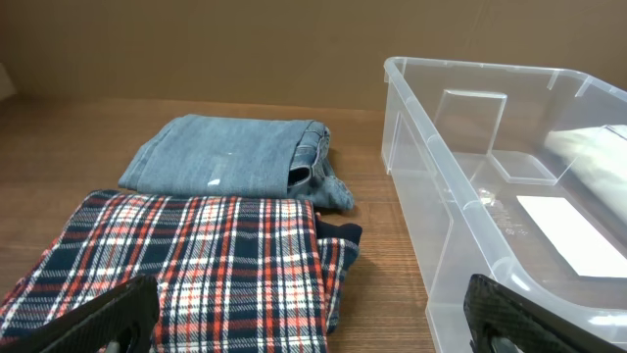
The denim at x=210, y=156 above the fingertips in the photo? Yes.
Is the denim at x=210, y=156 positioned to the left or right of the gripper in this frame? To bring the tool in line with the denim at x=210, y=156, nudge it left.
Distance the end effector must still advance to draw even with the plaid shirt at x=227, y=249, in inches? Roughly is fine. Only counting the approach direction, the plaid shirt at x=227, y=249 is forward of the fingertip plane by 5 inches.
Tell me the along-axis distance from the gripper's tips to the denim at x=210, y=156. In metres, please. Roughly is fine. Moving straight along its axis, the tool tip reaches the level of the denim at x=210, y=156 after 0.27 metres.
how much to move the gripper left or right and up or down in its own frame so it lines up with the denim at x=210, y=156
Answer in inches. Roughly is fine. Aligning the claw with the denim at x=210, y=156 in gripper coordinates takes 5 inches to the left and 3 inches down.
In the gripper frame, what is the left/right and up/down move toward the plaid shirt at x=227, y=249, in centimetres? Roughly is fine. The alignment correction needed for the plaid shirt at x=227, y=249 in gripper coordinates is 7 centimetres to the left and 9 centimetres down.
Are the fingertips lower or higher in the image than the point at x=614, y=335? In the image, the fingertips appear higher than the point at x=614, y=335.
